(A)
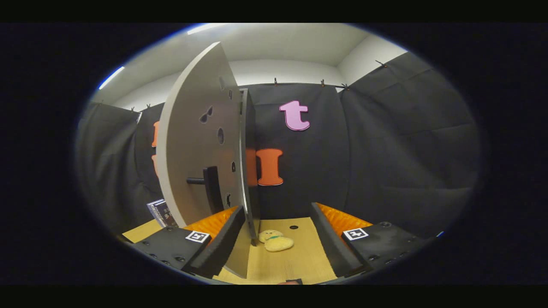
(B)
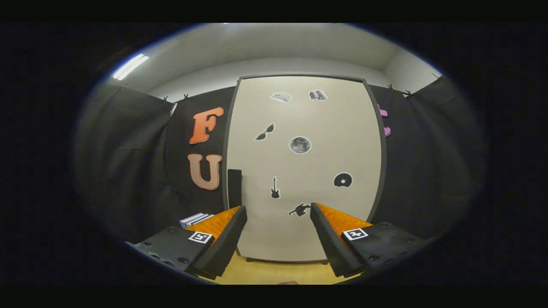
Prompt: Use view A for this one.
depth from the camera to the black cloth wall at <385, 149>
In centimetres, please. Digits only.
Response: 68.1

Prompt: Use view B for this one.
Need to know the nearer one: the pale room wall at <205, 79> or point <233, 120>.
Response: point <233, 120>

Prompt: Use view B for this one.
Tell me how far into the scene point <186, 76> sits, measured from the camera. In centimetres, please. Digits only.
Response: 159.7

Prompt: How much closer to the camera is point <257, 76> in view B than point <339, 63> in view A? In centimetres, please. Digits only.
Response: 116.9

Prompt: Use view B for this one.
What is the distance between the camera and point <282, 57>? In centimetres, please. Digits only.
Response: 143.3

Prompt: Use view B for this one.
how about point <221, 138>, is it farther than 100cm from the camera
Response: No

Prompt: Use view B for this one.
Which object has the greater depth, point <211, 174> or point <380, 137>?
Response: point <211, 174>

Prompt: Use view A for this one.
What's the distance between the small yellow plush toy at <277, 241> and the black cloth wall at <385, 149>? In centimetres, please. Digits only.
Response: 86.6

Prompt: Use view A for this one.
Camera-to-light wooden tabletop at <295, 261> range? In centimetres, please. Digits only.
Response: 47.6

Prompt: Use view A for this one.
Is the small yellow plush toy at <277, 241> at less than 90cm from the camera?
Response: Yes

